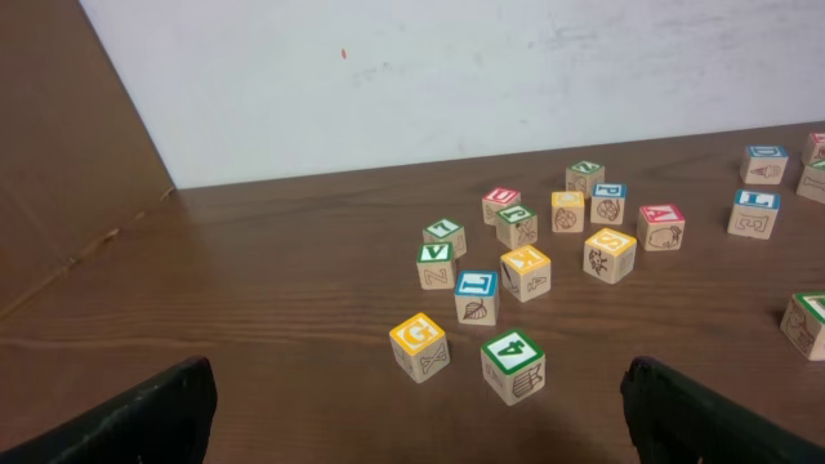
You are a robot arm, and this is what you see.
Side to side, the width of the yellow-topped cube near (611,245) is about 4.2 cm.
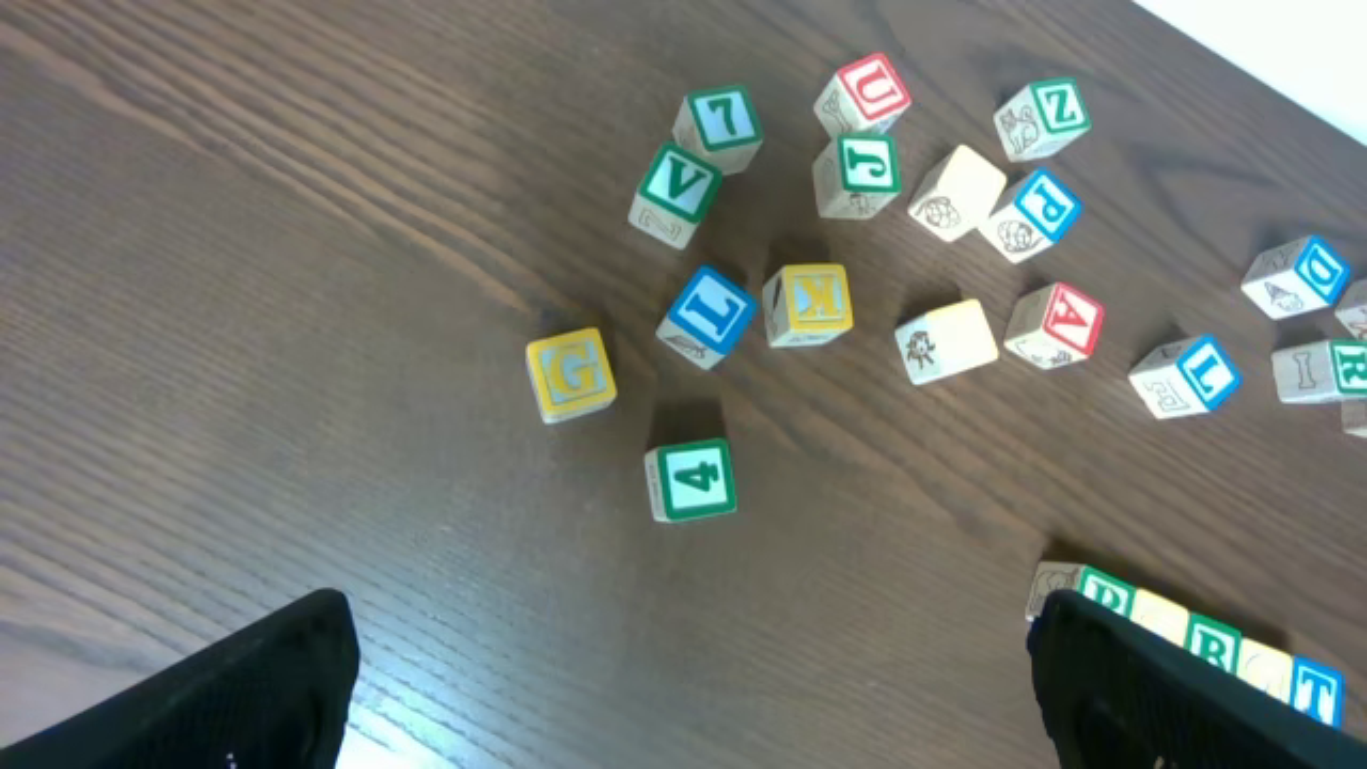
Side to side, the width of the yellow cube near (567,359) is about 3.1 cm.
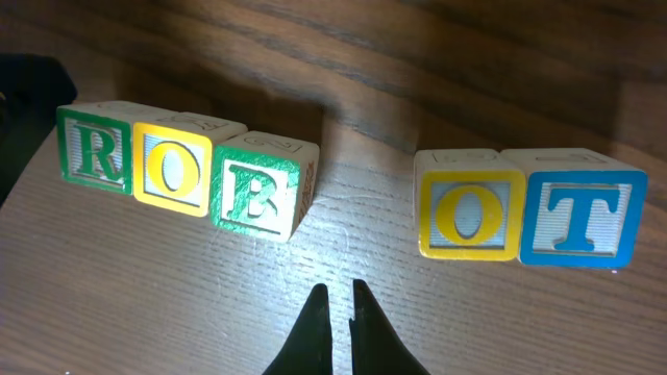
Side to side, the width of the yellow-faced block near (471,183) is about 3.1 cm.
